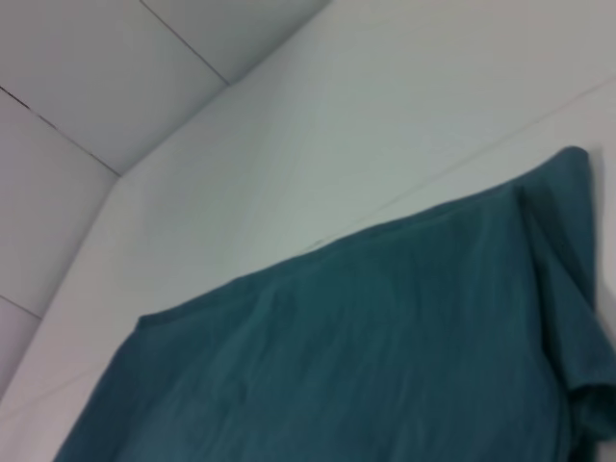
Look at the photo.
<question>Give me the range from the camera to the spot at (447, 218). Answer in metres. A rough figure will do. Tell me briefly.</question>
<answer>0.42 m or so.</answer>
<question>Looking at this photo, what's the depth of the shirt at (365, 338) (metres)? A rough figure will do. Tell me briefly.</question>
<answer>Depth: 0.40 m.</answer>
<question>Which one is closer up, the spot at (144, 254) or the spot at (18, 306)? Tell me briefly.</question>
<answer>The spot at (144, 254), it seems.</answer>
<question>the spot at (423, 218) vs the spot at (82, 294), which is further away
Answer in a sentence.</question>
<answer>The spot at (82, 294) lies farther out.</answer>
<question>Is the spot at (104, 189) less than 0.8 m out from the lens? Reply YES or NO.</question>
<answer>NO</answer>
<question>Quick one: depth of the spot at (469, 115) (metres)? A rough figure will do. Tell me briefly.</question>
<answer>Roughly 0.48 m.</answer>
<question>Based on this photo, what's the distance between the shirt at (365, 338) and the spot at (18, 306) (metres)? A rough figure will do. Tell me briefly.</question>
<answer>Roughly 0.88 m in a straight line.</answer>
